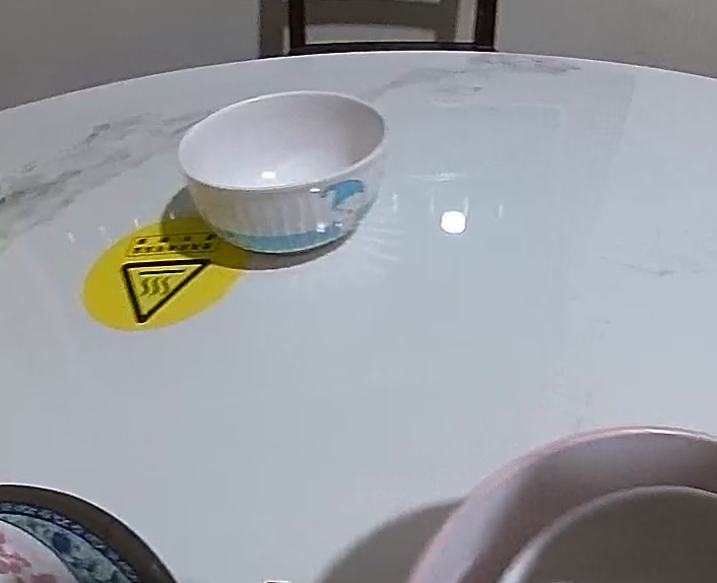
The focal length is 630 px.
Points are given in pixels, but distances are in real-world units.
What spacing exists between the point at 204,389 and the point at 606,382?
0.624 feet

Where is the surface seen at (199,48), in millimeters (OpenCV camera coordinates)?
(-303, -475, 1108)

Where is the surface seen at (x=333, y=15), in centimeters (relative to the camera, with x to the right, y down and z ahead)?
(-5.6, -52.4, 109.8)

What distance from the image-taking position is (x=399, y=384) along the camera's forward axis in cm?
28.1

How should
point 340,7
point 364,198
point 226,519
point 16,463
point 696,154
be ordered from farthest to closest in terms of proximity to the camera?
point 340,7 > point 696,154 > point 364,198 > point 16,463 > point 226,519

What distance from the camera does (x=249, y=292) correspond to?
1.091 feet

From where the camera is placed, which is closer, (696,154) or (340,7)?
(696,154)

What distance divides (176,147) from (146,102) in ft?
0.38

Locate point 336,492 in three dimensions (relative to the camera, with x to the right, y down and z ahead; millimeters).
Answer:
(-9, 80, 241)

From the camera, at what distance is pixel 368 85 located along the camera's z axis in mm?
531

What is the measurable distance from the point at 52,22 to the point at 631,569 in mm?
1243

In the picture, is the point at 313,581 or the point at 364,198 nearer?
the point at 313,581

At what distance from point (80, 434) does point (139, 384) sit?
38mm

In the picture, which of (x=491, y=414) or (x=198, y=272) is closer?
(x=491, y=414)

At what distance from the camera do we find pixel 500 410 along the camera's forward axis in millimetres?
267

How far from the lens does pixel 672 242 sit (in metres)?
0.36

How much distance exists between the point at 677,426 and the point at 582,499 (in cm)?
13.6

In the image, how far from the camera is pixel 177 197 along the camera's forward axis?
0.41 metres

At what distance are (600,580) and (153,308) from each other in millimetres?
264

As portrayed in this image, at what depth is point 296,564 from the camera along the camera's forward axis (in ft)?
0.71

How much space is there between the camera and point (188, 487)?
0.25 m

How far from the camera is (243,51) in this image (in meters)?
1.13

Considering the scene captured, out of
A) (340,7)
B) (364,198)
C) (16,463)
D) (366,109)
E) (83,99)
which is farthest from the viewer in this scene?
(340,7)
